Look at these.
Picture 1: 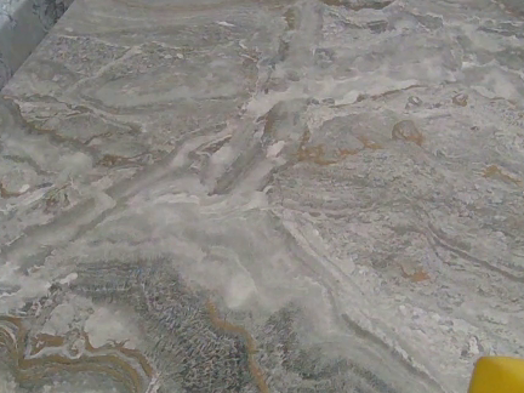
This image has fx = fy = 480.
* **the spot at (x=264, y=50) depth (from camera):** 27.8 cm
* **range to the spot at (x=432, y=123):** 23.0 cm
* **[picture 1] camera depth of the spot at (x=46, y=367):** 17.0 cm
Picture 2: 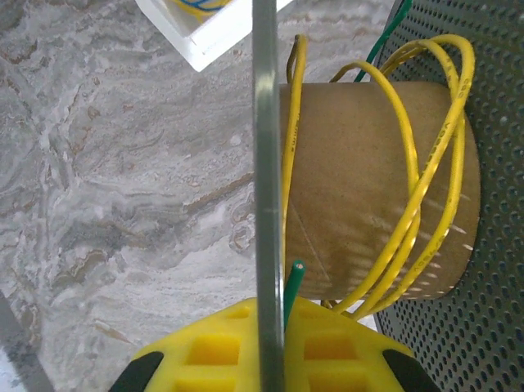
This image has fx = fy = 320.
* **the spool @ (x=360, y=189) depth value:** 9.4 cm
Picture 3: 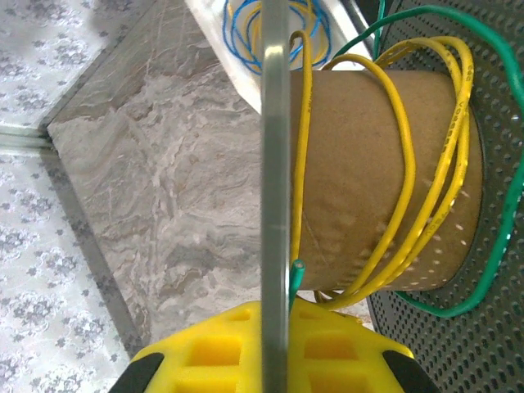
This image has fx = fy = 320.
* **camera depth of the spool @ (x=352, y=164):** 9.0 cm
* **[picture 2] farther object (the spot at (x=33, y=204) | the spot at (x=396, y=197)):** the spot at (x=33, y=204)
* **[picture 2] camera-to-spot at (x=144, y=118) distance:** 33.8 cm
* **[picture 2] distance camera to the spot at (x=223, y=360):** 7.1 cm
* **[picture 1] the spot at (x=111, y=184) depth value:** 22.5 cm
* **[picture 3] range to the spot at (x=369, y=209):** 9.1 cm
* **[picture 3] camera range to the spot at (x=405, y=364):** 5.9 cm
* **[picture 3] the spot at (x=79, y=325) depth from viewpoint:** 50.1 cm
